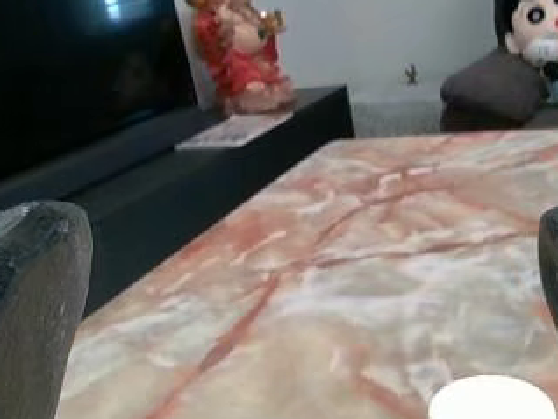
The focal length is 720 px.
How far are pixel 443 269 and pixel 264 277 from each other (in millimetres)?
144

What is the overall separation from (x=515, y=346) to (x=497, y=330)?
19 mm

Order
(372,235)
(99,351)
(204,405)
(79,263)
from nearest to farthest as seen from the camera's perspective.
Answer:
(79,263) < (204,405) < (99,351) < (372,235)

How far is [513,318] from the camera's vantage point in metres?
0.454

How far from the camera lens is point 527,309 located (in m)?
0.462

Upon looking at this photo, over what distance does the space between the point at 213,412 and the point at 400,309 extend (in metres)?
0.149

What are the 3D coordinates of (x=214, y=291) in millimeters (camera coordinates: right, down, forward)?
(-52, 66, 582)

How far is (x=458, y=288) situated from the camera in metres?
0.505

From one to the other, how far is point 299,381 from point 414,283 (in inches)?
5.24

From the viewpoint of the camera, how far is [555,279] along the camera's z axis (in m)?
0.098

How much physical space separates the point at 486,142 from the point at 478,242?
0.905 ft

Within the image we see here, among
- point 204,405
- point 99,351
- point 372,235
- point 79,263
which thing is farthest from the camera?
point 372,235

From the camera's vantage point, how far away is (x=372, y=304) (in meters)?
0.511

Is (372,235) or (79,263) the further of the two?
(372,235)

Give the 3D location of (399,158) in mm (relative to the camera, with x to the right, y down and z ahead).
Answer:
(136, -60, 822)

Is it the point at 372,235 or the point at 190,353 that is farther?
the point at 372,235

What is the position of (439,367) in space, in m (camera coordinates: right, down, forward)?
(0.092, 0.091, 0.421)

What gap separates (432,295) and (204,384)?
0.169 meters

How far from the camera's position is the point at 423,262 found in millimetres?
555

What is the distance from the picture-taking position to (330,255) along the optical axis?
1.980ft

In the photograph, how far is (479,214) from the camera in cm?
61.9

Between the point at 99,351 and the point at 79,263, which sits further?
the point at 99,351

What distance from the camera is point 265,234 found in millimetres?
679
